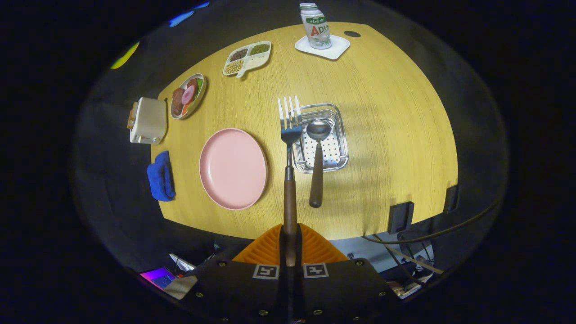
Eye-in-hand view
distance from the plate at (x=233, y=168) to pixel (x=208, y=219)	227 millimeters
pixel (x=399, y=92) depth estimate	225 millimeters
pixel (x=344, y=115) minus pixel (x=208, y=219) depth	-103 millimeters
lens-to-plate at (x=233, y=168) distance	330 millimeters
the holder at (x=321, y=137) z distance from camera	258 millimeters
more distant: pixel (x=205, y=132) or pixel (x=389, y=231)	pixel (x=205, y=132)
